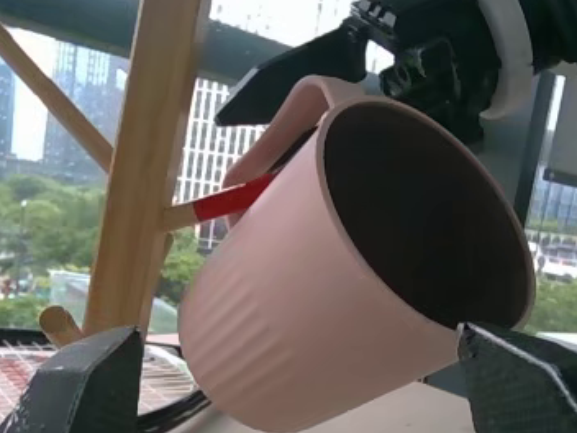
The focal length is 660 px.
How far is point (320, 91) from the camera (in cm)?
20.5
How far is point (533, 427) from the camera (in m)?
0.077
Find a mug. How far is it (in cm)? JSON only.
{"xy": [299, 264], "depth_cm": 17.0}
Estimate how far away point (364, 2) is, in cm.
24.1
